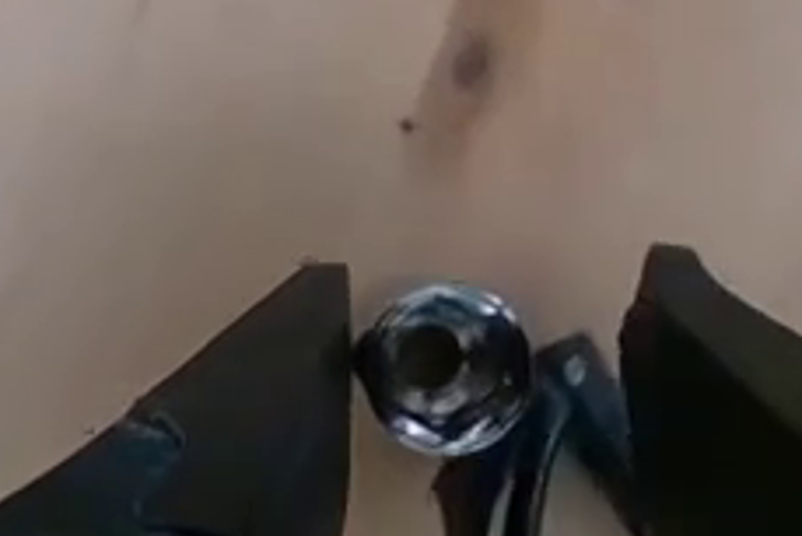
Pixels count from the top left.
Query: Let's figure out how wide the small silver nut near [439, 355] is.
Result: 1.7 centimetres
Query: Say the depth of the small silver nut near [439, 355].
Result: 11.5 centimetres
